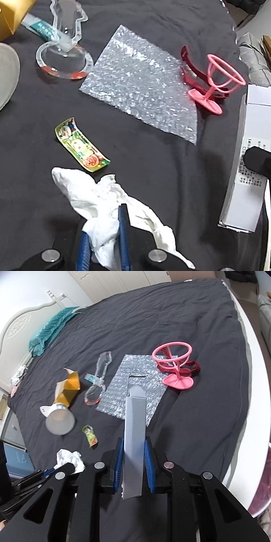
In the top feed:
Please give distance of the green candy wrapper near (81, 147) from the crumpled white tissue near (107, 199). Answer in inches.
3 in
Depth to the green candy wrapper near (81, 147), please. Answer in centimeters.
18 cm
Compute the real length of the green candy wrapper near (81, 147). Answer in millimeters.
51 mm
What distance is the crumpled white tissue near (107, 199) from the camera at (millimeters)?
120 mm
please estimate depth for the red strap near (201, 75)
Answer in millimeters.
284 mm
